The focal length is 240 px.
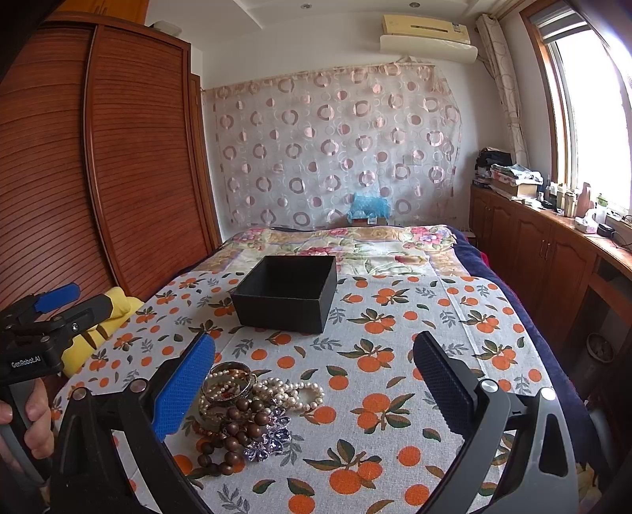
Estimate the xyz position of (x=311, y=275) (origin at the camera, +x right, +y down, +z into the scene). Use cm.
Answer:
(-0.7, 1.5, 41.2)

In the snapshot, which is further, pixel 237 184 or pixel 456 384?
pixel 237 184

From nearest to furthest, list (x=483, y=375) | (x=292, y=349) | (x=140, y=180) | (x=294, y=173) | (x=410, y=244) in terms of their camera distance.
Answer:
1. (x=483, y=375)
2. (x=292, y=349)
3. (x=140, y=180)
4. (x=410, y=244)
5. (x=294, y=173)

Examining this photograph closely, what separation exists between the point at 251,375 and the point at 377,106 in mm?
2158

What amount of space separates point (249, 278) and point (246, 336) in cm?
9.3

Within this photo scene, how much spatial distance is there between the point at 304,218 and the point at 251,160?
0.760m

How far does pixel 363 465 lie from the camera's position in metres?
0.153

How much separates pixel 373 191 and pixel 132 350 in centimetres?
211.0

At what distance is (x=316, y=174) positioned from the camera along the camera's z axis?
6.751 ft

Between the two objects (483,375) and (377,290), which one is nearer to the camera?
(483,375)

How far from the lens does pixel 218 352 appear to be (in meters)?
0.296

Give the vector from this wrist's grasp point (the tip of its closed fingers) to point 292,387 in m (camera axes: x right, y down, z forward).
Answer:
(-0.025, 0.087, 0.098)

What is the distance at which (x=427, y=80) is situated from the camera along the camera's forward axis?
146.9 cm

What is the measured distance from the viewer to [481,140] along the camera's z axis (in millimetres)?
1603

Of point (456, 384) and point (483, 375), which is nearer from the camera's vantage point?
point (456, 384)

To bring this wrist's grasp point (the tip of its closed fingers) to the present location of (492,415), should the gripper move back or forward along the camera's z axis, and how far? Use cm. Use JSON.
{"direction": "back", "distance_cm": 8.3}

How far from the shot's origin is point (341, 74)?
1609 millimetres

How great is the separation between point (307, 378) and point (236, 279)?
0.291 metres

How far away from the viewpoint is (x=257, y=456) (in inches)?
6.28

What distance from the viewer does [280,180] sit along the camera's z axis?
212.6 cm

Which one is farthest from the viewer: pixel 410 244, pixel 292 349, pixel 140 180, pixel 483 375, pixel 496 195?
pixel 496 195

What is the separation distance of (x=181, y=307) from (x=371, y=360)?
0.346m

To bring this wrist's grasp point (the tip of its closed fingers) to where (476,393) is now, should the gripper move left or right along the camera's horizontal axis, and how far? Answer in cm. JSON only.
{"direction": "right", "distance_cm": 5.2}

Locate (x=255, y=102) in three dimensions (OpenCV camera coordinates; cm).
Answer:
(-54.3, -150.2, 182.1)

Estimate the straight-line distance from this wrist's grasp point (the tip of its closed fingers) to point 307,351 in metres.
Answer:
0.175

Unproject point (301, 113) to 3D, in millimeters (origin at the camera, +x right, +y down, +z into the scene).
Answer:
(-117, -1338, 1827)

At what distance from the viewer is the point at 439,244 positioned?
4.046ft
